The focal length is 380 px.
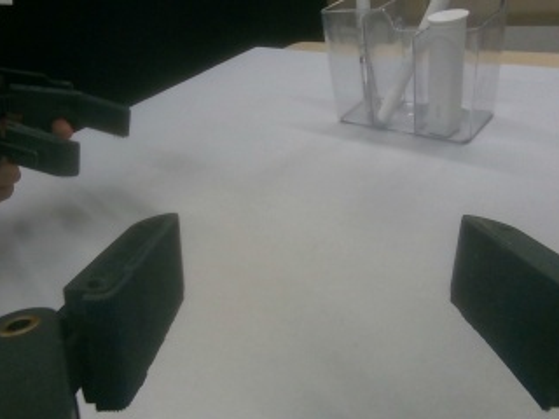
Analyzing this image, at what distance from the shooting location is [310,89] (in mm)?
458

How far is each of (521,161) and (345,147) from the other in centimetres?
13.3

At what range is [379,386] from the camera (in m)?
0.165

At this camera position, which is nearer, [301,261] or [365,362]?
[365,362]

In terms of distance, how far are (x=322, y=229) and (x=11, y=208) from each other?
320mm

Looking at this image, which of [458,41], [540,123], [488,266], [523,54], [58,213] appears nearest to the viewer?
[488,266]

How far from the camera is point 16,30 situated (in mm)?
767

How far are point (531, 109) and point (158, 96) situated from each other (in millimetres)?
467

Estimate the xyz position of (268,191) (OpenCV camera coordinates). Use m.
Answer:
(-0.009, -0.015, 0.304)

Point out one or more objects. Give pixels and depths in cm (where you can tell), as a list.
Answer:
- white tube (446, 65): 26.7 cm
- clear holder (411, 70)

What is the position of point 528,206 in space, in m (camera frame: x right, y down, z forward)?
(0.152, -0.002, 0.229)

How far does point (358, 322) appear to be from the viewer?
0.632ft

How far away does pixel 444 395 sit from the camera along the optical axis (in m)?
0.156

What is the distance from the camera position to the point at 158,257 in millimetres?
80

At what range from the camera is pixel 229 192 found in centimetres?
31.5

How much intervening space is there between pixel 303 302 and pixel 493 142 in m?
0.200

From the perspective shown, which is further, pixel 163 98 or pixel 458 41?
pixel 163 98

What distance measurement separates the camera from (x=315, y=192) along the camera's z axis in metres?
0.289
